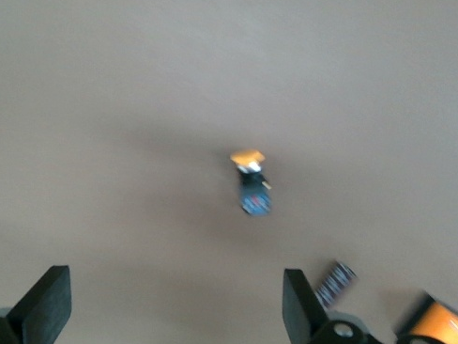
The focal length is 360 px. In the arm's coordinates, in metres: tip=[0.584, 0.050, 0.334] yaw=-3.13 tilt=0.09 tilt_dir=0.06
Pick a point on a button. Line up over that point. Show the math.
Button: pixel (251, 182)
Spot straight below the gripper: (215, 159)
Offset right in the picture ≈ 0.047 m
Offset up in the picture ≈ -0.028 m
Picture right, in the arm's axes = (cos(yaw), sin(yaw)) = (cos(-3.13), sin(-3.13)) = (-1.000, -0.012)
Picture up, in the arm's axes = (-sin(yaw), cos(yaw)) = (0.012, -1.000)
Move = offset right × picture right + offset up × picture up = 0.047 × (-1.000, -0.012) + (-0.028) × (0.012, -1.000) = (-0.047, 0.027) m
Target = tip + move = (0.584, 0.050) + (-0.047, 0.027) = (0.537, 0.077) m
Length of the move = √((-0.047)² + 0.027²) = 0.054 m
Lined up before moving (within 0.02 m)? 0.054 ≥ 0.02, so no
